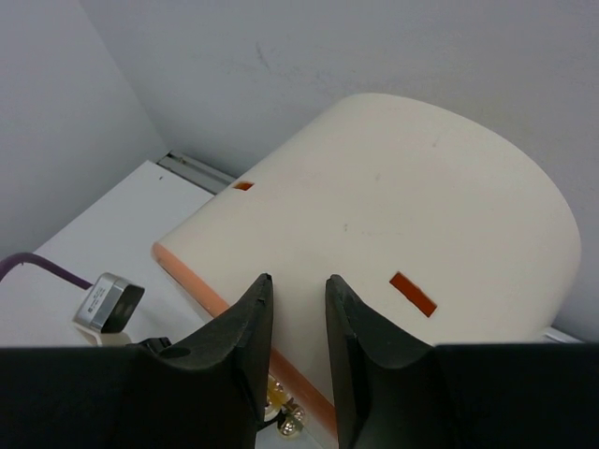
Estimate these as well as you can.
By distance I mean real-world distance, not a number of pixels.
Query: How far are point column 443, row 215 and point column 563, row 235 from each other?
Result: Roughly 7.0 cm.
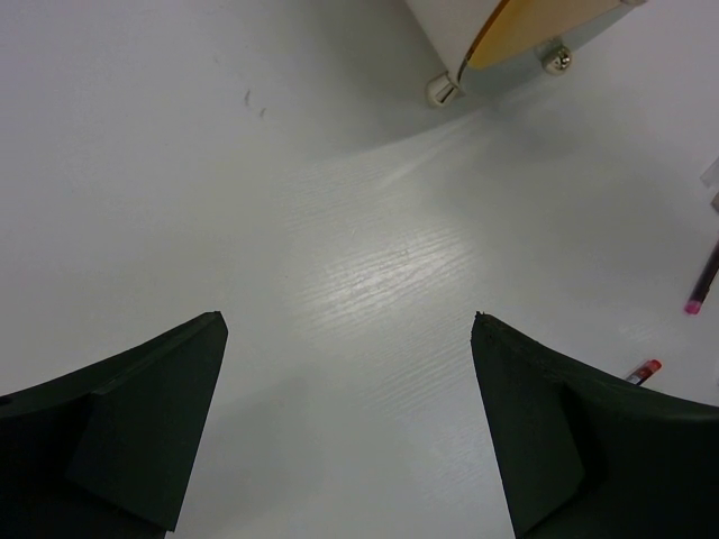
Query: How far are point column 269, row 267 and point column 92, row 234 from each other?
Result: Roughly 12.3 cm.
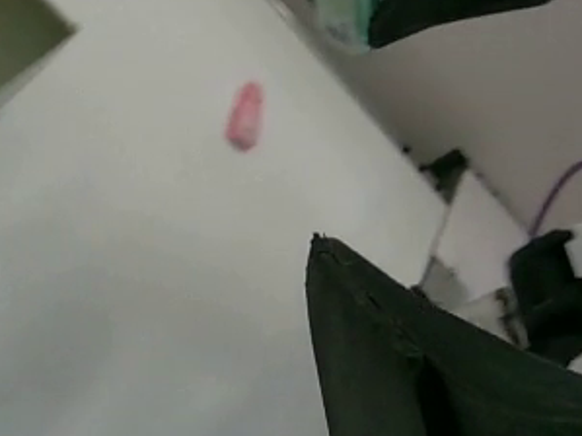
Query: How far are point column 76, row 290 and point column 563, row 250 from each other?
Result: Roughly 37.8 cm.
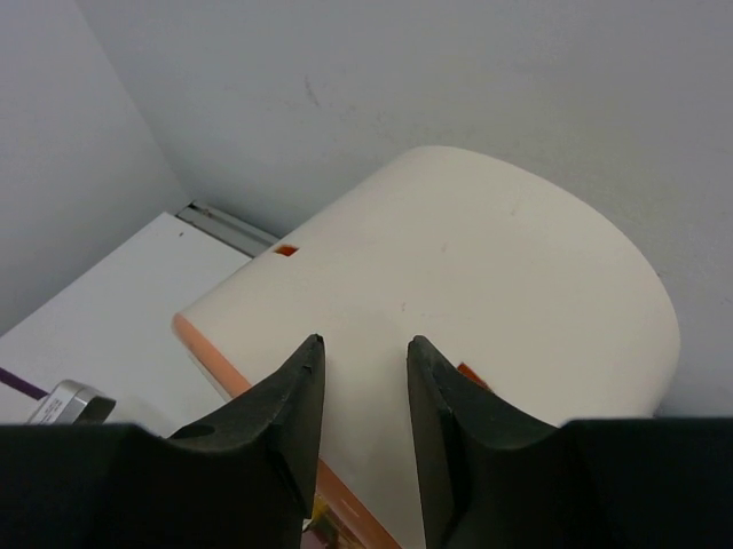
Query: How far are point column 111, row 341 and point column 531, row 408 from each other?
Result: Roughly 50.2 cm.
